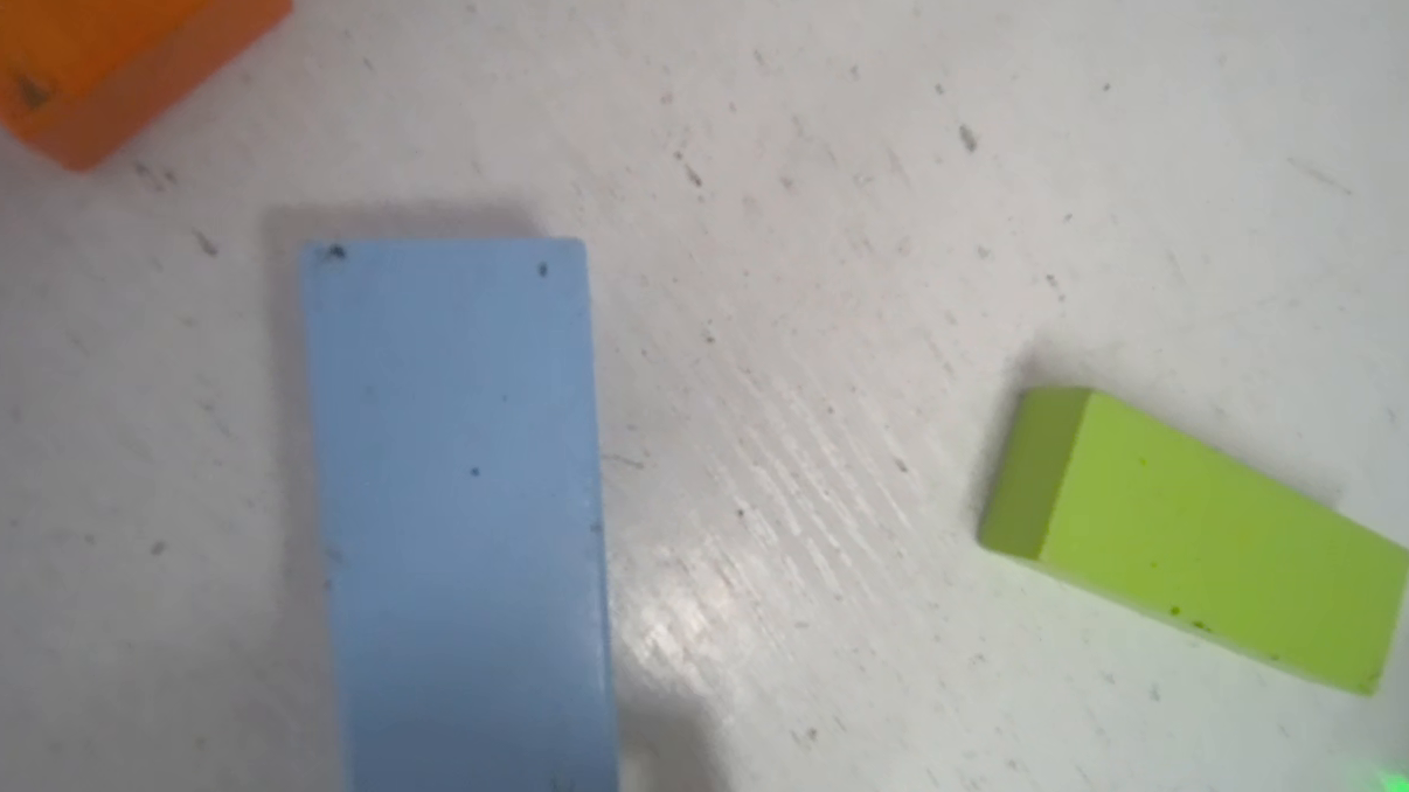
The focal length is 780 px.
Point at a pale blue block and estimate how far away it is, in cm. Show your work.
Location: (462, 548)
Edges: (324, 560), (604, 539)
Size in the image = √((604 - 324)² + (560 - 539)²) = 281 px
Physical size ≈ 2.8 cm
Depth = focal length · physical size / size in the image = 780 · 2.8 / 281 = 7.8 cm
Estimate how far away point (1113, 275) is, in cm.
11.7
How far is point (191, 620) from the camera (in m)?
0.082
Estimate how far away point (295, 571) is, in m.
0.085
